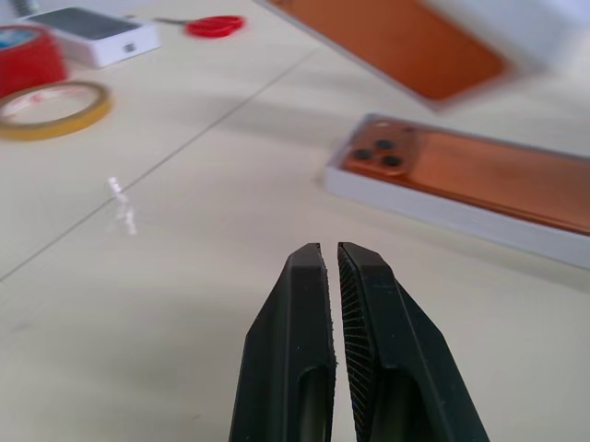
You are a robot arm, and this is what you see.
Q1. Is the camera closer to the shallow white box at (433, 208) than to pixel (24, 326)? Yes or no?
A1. No.

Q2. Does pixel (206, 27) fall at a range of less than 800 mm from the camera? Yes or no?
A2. Yes.

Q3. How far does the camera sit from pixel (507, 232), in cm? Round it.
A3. 21 cm.

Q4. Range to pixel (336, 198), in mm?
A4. 252 mm.

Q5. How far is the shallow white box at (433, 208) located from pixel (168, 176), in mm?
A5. 187 mm.

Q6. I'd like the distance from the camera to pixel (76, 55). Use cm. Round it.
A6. 44 cm.

